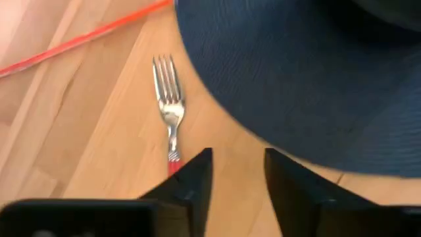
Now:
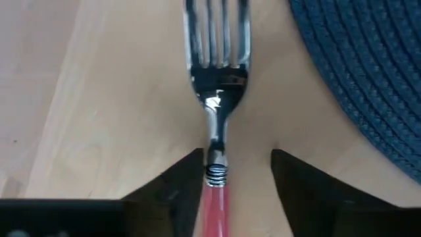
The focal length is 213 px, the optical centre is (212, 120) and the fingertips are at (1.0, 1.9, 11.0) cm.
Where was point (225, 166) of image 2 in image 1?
[178, 151]
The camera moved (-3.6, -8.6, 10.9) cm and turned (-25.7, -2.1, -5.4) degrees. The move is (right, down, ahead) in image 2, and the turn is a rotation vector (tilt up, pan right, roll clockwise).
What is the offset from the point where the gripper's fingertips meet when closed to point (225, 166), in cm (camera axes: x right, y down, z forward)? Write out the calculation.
Match in image 1: (178, 151)
Lens distortion: small
With the camera's turn undone = (178, 151) rotated by (25.7, 2.1, 5.4) degrees = (187, 50)
Disparity in y = 50 - 166 = -116 px
Pixels from centre = 50 - 120 = -70 px
Depth = (focal length × move down - pixels from centre × move ahead) / disparity = (213 × (-8.6) - (-70) × 10.9) / (-116) = (-1831.8 - (-763)) / (-116) = -1068.8 / (-116) = 9.2 cm
Right of the camera = (x - centre x) × depth / focal length = (225 - 212) × 9.2 / 213 = 0.6 cm
Down from the camera = (y - centre y) × depth / focal length = (166 - 120) × 9.2 / 213 = 2.0 cm
From the fingertips = (right, down, depth) - fingertips = (0.6, 2.0, 9.2) - (1.0, 1.9, 11.0) = (-0.4, 0.1, -1.8) cm
Between the fingers? yes
